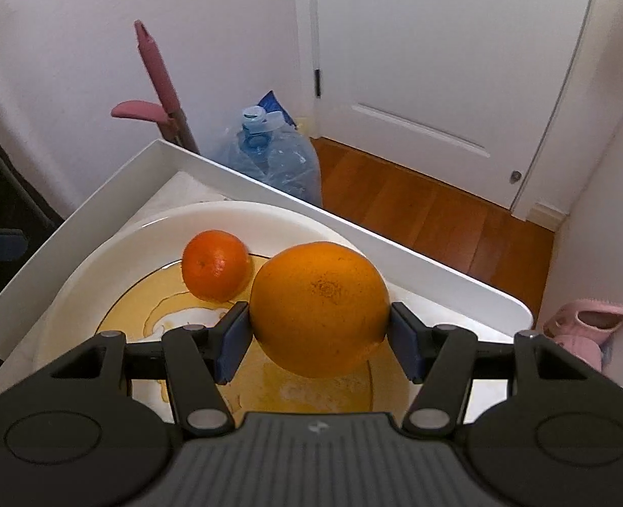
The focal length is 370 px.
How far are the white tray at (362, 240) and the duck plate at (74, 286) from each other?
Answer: Close to 16.7 centimeters.
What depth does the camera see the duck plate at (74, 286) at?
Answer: It's roughly 18.7 centimeters from the lens.
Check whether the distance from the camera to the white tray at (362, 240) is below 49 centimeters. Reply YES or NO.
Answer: YES
